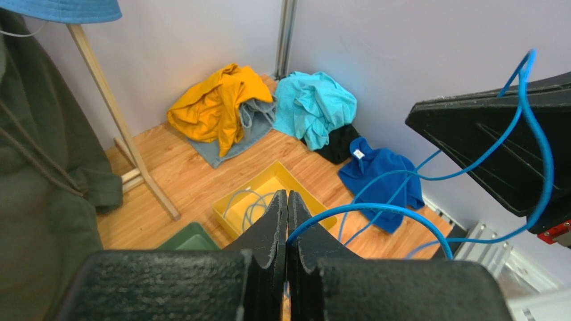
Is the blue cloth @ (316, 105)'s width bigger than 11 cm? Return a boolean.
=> true
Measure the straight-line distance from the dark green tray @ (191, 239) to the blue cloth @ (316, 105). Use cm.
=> 44.0
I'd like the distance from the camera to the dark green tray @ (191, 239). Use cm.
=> 59.7
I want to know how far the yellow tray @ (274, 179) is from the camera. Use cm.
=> 71.0
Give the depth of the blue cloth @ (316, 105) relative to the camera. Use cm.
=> 75.4
